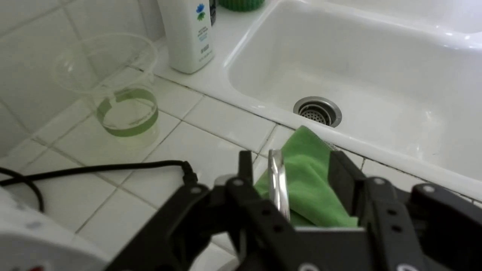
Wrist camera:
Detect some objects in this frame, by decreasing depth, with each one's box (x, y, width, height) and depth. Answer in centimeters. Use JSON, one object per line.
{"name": "metal sink drain", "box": [293, 96, 49, 31], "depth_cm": 67.3}
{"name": "white sink", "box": [154, 0, 328, 199], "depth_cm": 65.6}
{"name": "clear plastic cup", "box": [53, 33, 105, 112], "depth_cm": 41.3}
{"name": "white plastic bottle", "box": [158, 0, 56, 73], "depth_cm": 36.3}
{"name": "green cloth", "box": [255, 126, 102, 101], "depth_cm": 25.3}

